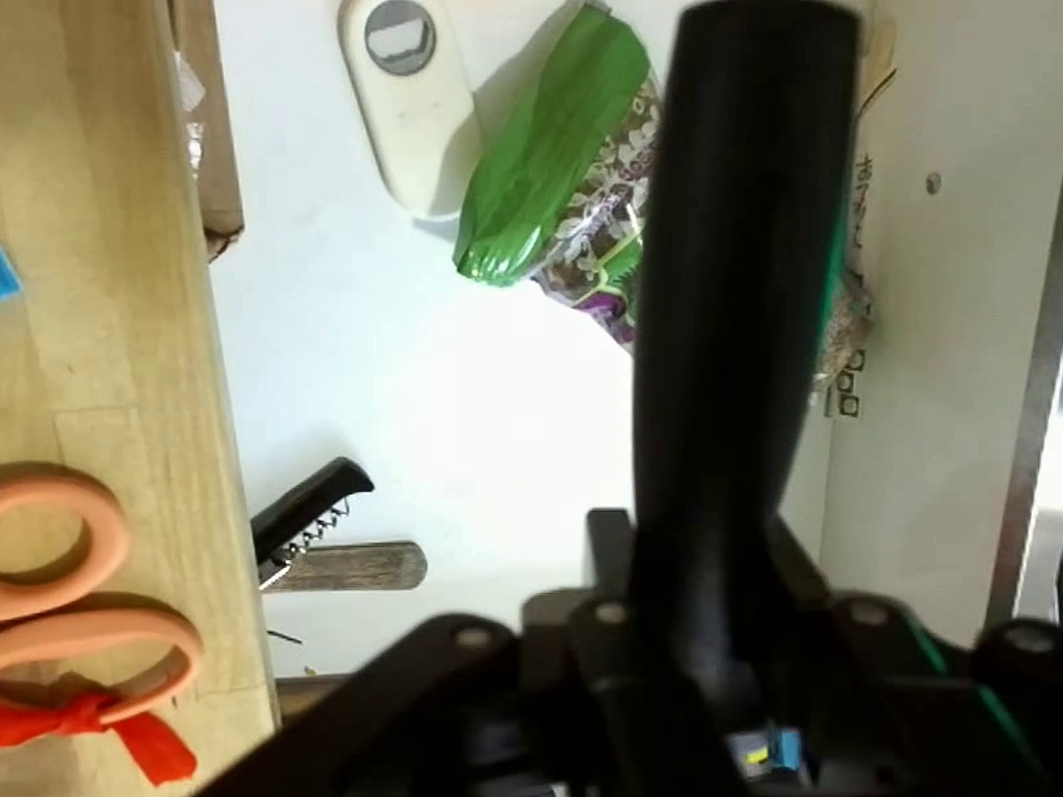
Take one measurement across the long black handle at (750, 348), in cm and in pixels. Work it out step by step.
Physical span ≈ 2.5 cm
Opposite edges: (638, 337), (814, 355)
Span in pixels = √((814 - 638)² + (355 - 337)²) = 177 px
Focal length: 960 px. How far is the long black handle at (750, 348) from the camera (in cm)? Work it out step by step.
Depth = focal length × physical span / span in pixels = 960 × 2.5 / 177 = 13.6 cm
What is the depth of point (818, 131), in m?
0.125
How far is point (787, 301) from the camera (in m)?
0.132
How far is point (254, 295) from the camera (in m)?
0.459
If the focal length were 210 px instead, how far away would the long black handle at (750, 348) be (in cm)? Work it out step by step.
Depth = focal length × physical span / span in pixels = 210 × 2.5 / 177 = 3.0 cm
